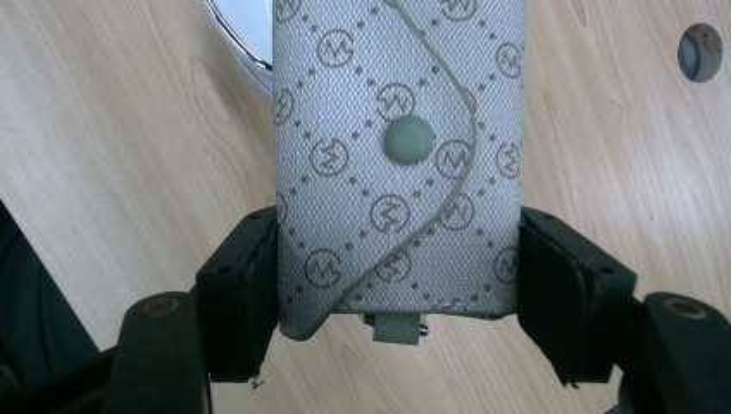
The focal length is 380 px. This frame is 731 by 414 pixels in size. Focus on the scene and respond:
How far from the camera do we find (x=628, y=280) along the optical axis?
0.064m

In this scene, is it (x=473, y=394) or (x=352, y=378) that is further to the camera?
(x=473, y=394)

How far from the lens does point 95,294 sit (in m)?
0.227

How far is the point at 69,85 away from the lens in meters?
0.216

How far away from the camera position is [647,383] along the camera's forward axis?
60mm

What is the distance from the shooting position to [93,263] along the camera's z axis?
22.6 cm

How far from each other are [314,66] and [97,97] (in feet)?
0.678

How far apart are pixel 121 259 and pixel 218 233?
5.9 cm

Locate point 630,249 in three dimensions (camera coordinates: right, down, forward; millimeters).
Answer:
(226, 36, 317)

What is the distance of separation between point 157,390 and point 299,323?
0.124 feet

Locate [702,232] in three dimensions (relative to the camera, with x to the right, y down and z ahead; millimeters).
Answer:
(304, 23, 335)

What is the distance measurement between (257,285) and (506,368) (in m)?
0.285

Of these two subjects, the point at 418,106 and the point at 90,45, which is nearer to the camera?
the point at 418,106

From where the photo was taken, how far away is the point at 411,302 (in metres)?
0.083

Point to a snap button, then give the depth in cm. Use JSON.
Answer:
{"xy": [399, 156], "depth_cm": 7.9}

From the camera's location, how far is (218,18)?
16.7cm

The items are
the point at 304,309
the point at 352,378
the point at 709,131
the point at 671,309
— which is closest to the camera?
the point at 671,309

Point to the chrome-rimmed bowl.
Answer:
(245, 38)

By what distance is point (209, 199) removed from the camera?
0.781ft
